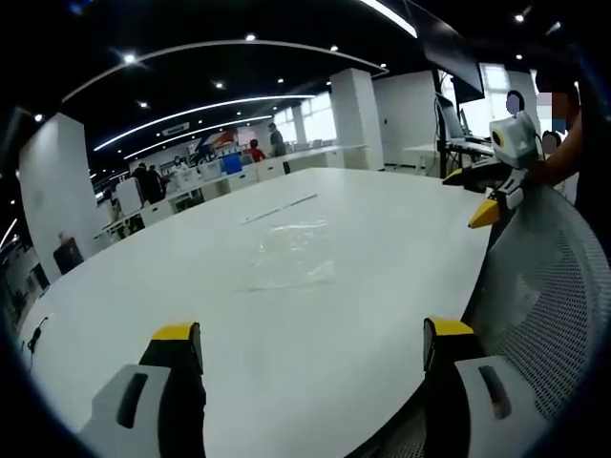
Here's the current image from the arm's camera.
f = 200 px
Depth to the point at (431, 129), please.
Maybe 3.54 m.
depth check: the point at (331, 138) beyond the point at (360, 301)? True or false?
True
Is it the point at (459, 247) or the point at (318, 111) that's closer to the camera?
Going with the point at (459, 247).
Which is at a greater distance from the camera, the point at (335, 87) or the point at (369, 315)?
The point at (335, 87) lies farther out.
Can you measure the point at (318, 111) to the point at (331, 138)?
Close to 0.99 m.
